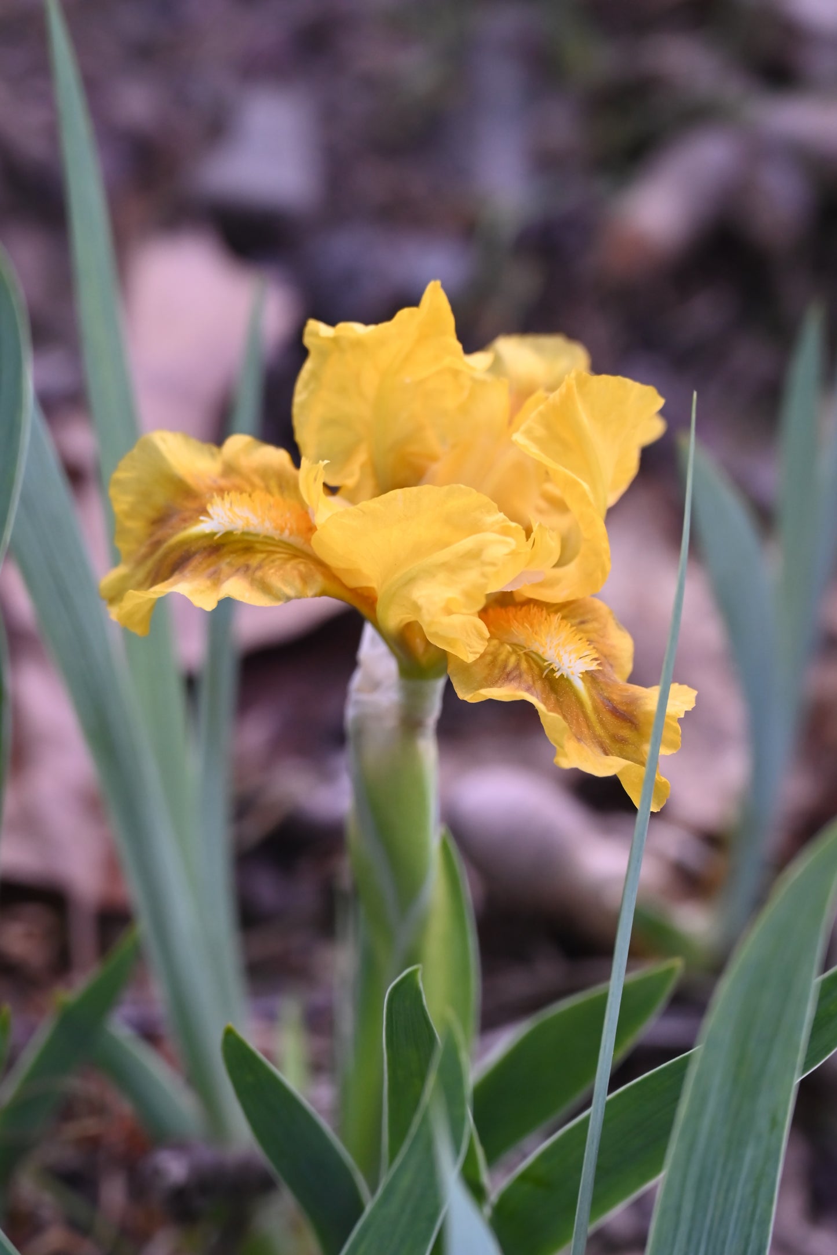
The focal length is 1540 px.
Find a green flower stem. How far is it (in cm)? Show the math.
Location: (387, 862)
Opposite edges: (368, 1175), (379, 636)
Size in pixels = sqrt((379 - 368)**2 + (1175 - 636)**2) = 539 px
Physical size ~ 6.0 cm
Depth = focal length * physical size / size in pixels = 1540 * 6.0 / 539 = 17.1 cm
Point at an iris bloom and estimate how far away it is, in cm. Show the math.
Location: (423, 520)
Opposite edges: (142, 439), (689, 690)
Size in pixels = sqrt((689 - 142)**2 + (690 - 439)**2) = 602 px
Physical size ~ 6.4 cm
Depth = focal length * physical size / size in pixels = 1540 * 6.4 / 602 = 16.4 cm
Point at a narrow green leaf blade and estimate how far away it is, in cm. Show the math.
Location: (219, 732)
Opposite edges: (229, 1018), (259, 295)
Size in pixels = sqrt((259 - 229)**2 + (1018 - 295)**2) = 724 px
Physical size ~ 10.3 cm
Depth = focal length * physical size / size in pixels = 1540 * 10.3 / 724 = 21.9 cm
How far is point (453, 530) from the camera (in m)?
0.153
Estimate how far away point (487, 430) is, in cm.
17.0
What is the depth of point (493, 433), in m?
0.170
